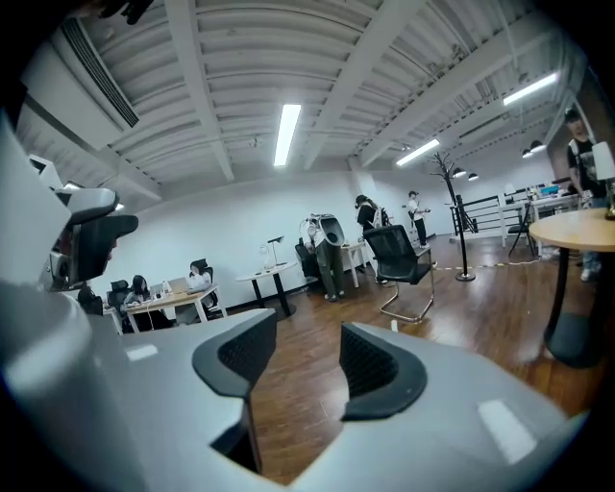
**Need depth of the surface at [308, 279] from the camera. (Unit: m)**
3.056

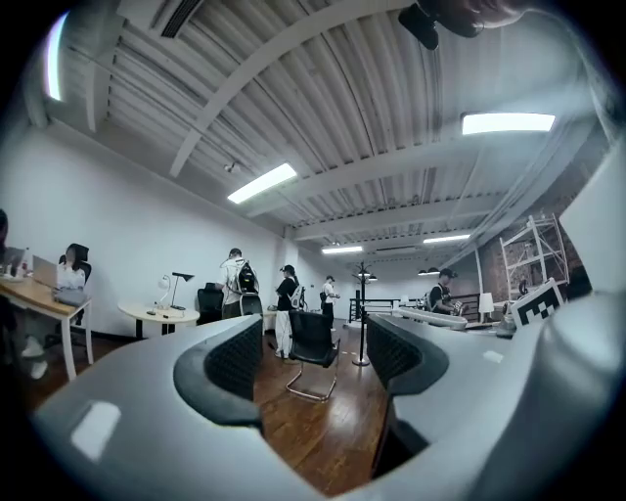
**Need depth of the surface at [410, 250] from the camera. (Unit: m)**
4.422

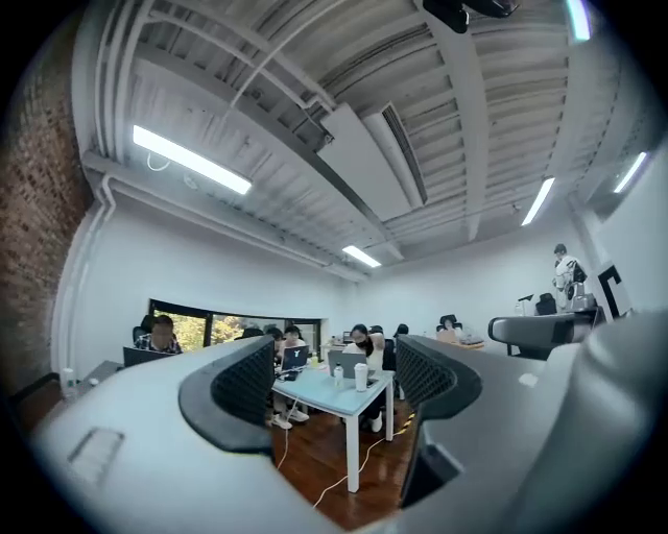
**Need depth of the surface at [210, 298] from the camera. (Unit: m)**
1.869

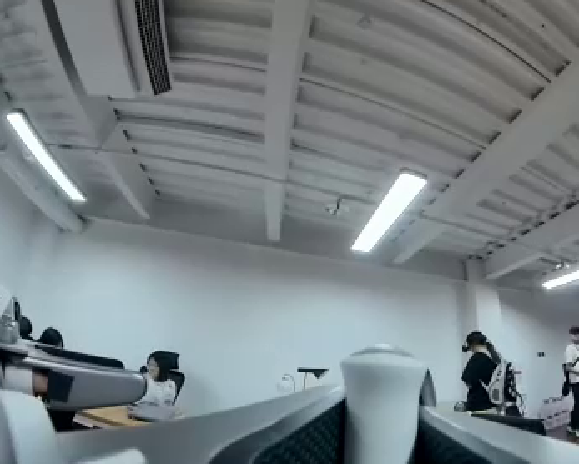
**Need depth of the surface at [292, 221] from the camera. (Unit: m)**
3.295

